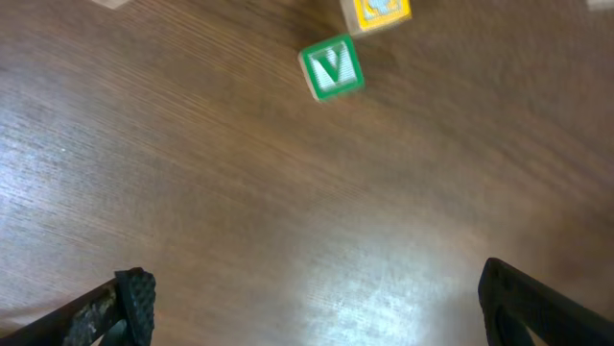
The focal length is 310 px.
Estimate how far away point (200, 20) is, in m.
0.197
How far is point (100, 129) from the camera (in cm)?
21.0
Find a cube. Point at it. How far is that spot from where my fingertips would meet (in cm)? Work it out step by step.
Where the fingertips would meet: pixel (304, 284), depth ≈ 9.5 cm
Cube: pixel (329, 59), depth ≈ 18.0 cm
Forward = object depth − fingertip depth = 18.0 − 9.5 = 8.5 cm
Right of the fingertips ≈ 1.4 cm
Down from the fingertips ≈ -10.0 cm
Total distance = √(forward² + right² + down²) = √(8.5² + 1.4² + (-10.0)²) = 13.2 cm
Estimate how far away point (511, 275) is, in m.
0.077
